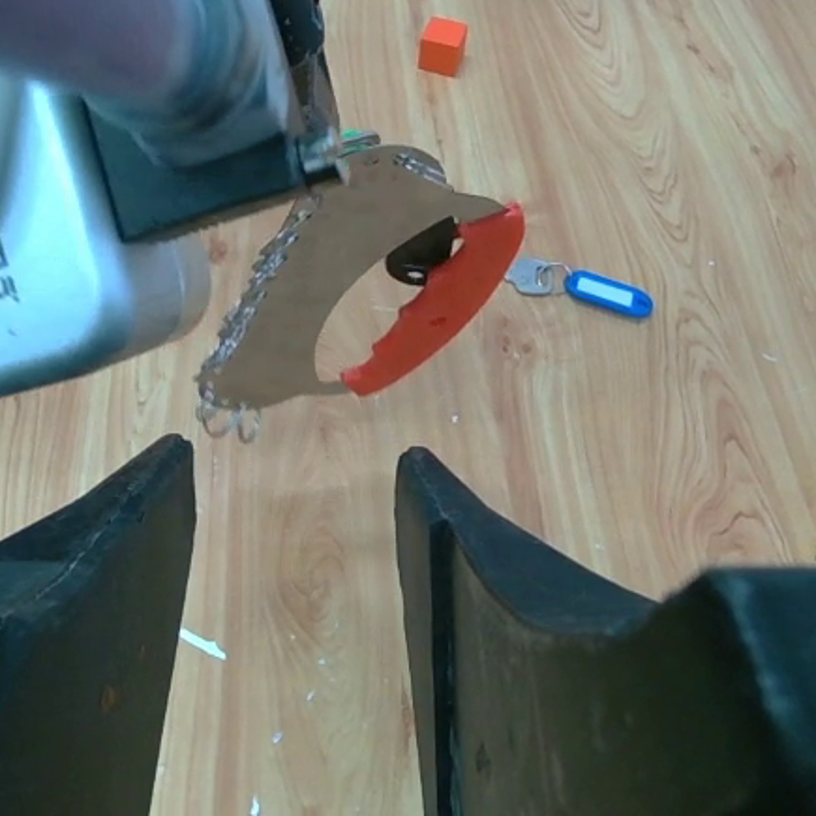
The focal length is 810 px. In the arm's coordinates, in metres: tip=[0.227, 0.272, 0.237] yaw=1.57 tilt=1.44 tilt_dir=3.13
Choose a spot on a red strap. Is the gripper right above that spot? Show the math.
Red strap: at (464, 282)
Where the gripper would land: (283, 687)
Gap right in the picture ≈ 0.057 m
Gap up in the picture ≈ 0.102 m
Picture right, in the arm's axes = (cos(yaw), sin(yaw)) = (cos(1.57), sin(1.57)) = (0.001, 1.000)
Picture up, in the arm's axes = (-sin(yaw), cos(yaw)) = (-1.000, 0.001)
Move = gap right × picture right + gap up × picture up = 0.057 × (0.001, 1.000) + 0.102 × (-1.000, 0.001) = (-0.102, 0.057) m
Target = tip + move = (0.227, 0.272) + (-0.102, 0.057) = (0.125, 0.329) m
Distance to move = √((-0.102)² + 0.057²) = 0.117 m
Lined up (within 0.02 m)? 0.117 ≥ 0.02, so no
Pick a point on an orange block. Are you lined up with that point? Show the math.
Orange block: at (441, 55)
Where the gripper would land: (283, 687)
Gap right in the picture ≈ 0.093 m
Gap up in the picture ≈ 0.384 m
Picture right, in the arm's axes = (cos(yaw), sin(yaw)) = (cos(1.57), sin(1.57)) = (0.001, 1.000)
Picture up, in the arm's axes = (-sin(yaw), cos(yaw)) = (-1.000, 0.001)
Move = gap right × picture right + gap up × picture up = 0.093 × (0.001, 1.000) + 0.384 × (-1.000, 0.001) = (-0.384, 0.093) m
Target = tip + move = (0.227, 0.272) + (-0.384, 0.093) = (-0.157, 0.365) m
Distance to move = √((-0.384)² + 0.093²) = 0.395 m
Lined up (within 0.02 m)? 0.395 ≥ 0.02, so no
